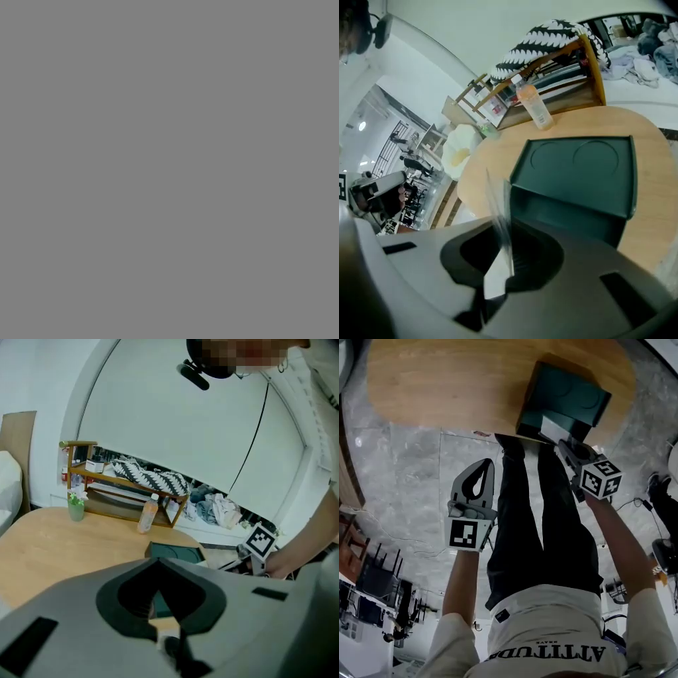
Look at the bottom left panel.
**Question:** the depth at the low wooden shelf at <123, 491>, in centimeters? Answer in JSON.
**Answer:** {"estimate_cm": 103.6}

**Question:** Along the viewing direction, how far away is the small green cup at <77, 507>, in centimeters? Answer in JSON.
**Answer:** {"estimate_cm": 36.7}

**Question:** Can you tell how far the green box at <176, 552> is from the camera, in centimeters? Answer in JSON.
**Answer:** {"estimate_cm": 43.0}

